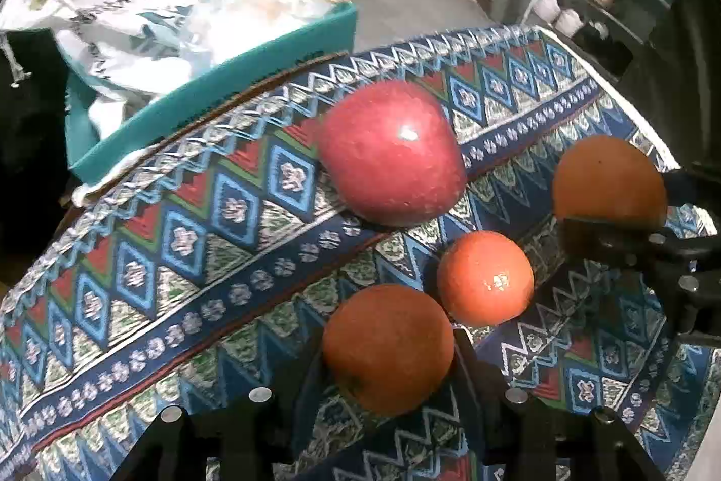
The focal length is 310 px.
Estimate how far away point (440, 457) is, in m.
0.131
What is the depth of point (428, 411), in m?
0.140
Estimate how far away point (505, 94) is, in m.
0.217
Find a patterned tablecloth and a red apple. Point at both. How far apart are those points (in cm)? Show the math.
Patterned tablecloth: pixel (186, 238), depth: about 14.1 cm
Red apple: pixel (392, 152), depth: about 11.5 cm
Gap across the image: about 11.3 cm
Depth gap = 14.1 - 11.5 = 2.6 cm
Straight-line distance = sqrt(gap across the image^2 + depth gap^2) = sqrt(11.3^2 + 2.6^2) = 11.6 cm
